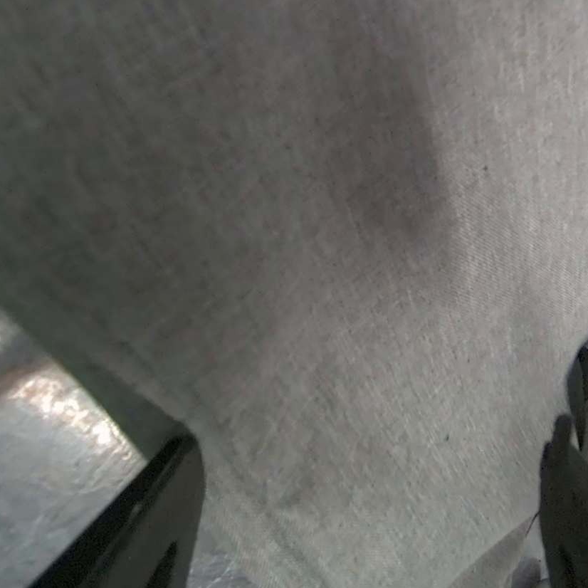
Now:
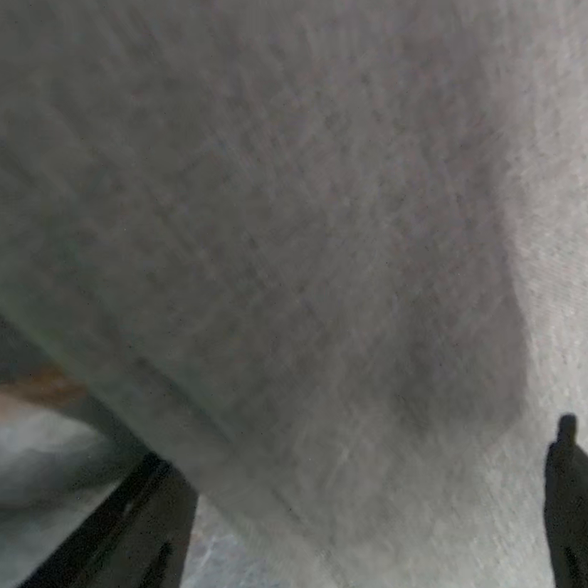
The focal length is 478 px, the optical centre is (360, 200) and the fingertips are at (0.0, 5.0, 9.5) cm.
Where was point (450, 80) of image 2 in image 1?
[349, 141]
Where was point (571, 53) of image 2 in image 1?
[442, 120]
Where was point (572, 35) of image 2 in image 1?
[442, 108]
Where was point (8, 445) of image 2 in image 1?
out of view
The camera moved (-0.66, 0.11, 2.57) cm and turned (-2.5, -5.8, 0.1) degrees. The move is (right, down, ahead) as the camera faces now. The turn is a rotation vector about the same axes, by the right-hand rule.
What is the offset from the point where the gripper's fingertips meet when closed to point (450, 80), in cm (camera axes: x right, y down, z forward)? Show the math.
Match in image 1: (349, 141)
Lens distortion: small
With the camera's turn undone = (349, 141) rotated by (2.5, 5.8, -0.1) degrees = (397, 119)
Shift in x = 397 − 450 = -53 px
Pixels from centre = 397 − 360 = 37 px
Depth = (focal length × move right − pixels from centre × move ahead) ÷ shift = (478 × (-0.66) − 37 × 2.57) ÷ (-53) = (-315.48 − 95.09) ÷ (-53) = -410.57 ÷ (-53) = 7.7 cm
Right of the camera = (x − centre x) × depth ÷ focal length = (450 − 360) × 7.7 ÷ 478 = 1.4 cm
Down from the camera = (y − centre y) × depth ÷ focal length = (80 − 200) × 7.7 ÷ 478 = -1.9 cm
From the fingertips = (right, down, depth) − fingertips = (1.4, -1.9, 7.7) − (0.0, 5.0, 9.5) = (1.4, -6.9, -1.8) cm
If I closed now, would that point be between the fingertips? no
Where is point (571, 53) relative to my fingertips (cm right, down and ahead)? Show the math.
Match in image 1: (442, 120)
Lens distortion: small
With the camera's turn undone = (442, 120) rotated by (2.5, 5.8, -0.1) degrees = (494, 96)
Shift in x = 494 − 571 = -77 px
Pixels from centre = 494 − 360 = 134 px
Depth = (focal length × move right − pixels from centre × move ahead) ÷ shift = (478 × (-0.66) − 134 × 2.57) ÷ (-77) = (-315.48 − 344.38) ÷ (-77) = -659.86 ÷ (-77) = 8.6 cm
Right of the camera = (x − centre x) × depth ÷ focal length = (571 − 360) × 8.6 ÷ 478 = 3.8 cm
Down from the camera = (y − centre y) × depth ÷ focal length = (53 − 200) × 8.6 ÷ 478 = -2.6 cm
From the fingertips = (right, down, depth) − fingertips = (3.8, -2.6, 8.6) − (0.0, 5.0, 9.5) = (3.8, -7.6, -0.9) cm
If I closed now, would that point be between the fingertips? no
